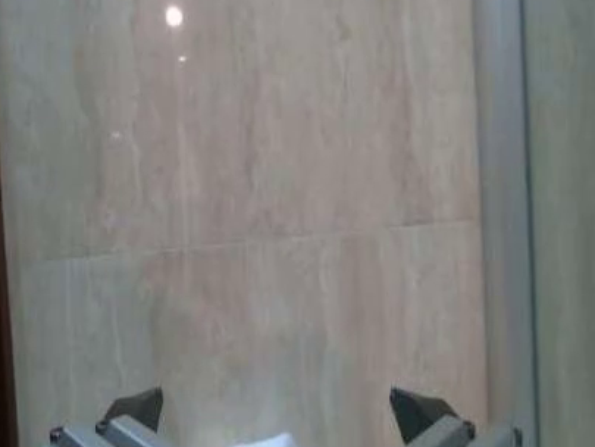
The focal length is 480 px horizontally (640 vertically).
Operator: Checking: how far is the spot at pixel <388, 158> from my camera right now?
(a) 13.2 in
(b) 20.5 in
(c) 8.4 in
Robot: b
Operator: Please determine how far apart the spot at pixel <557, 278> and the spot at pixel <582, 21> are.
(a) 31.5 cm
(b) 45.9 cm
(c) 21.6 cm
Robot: c
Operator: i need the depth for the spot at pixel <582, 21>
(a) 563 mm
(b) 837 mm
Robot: a
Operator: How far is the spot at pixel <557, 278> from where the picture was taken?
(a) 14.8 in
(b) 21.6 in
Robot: b
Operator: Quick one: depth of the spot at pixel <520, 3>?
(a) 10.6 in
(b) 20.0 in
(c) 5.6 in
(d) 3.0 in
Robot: b
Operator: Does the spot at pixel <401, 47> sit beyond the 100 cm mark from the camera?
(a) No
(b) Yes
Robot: a
